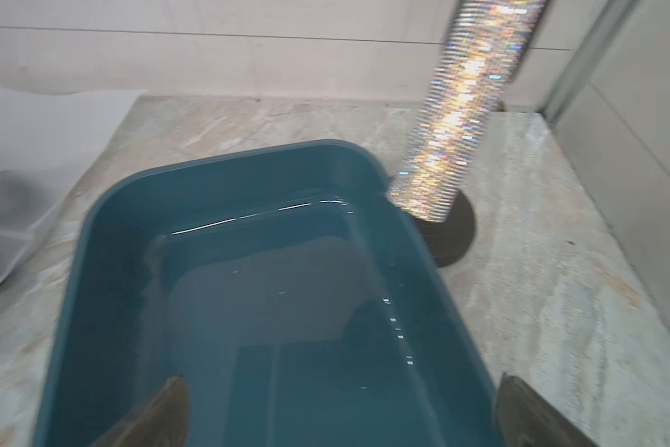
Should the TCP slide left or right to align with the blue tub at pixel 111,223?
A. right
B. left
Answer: B. left
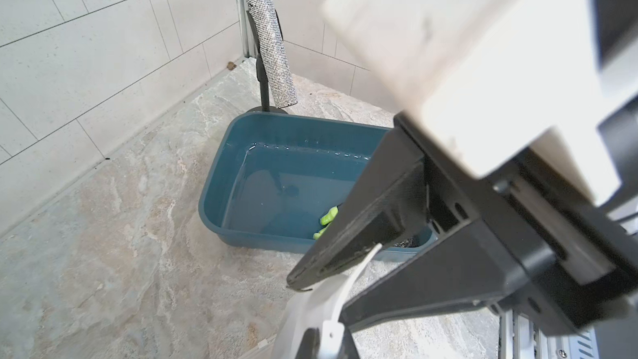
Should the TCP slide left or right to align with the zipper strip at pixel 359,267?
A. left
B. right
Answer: B. right
